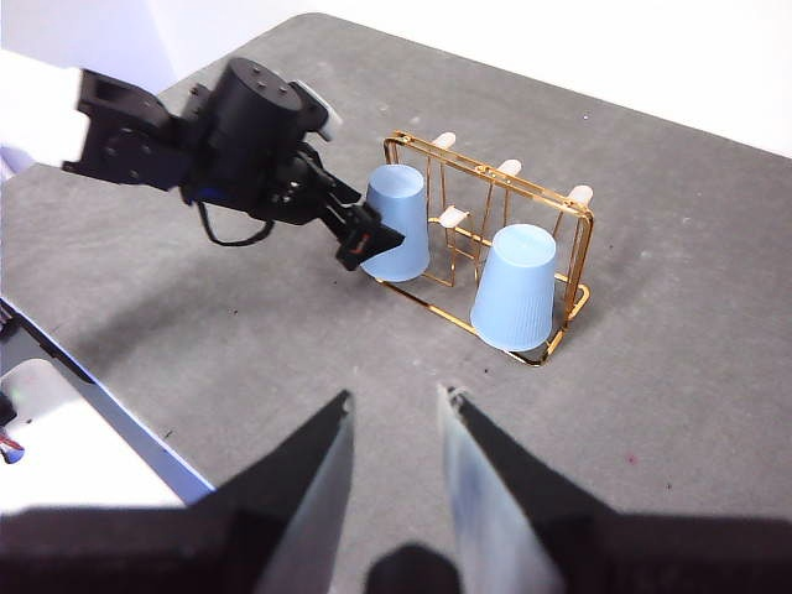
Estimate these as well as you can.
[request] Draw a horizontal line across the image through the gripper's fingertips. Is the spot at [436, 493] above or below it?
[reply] The spot at [436, 493] appears below the gripper's fingertips in the image.
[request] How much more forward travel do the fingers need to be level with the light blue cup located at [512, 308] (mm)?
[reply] 362 mm in the pointing direction.
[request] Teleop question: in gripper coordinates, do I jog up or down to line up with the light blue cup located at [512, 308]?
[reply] It's down in the gripper's frame.
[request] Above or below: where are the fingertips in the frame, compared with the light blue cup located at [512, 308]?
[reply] In the frame, the fingertips are below the light blue cup located at [512, 308].
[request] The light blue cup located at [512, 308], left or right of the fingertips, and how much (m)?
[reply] About 0.097 m to the right.
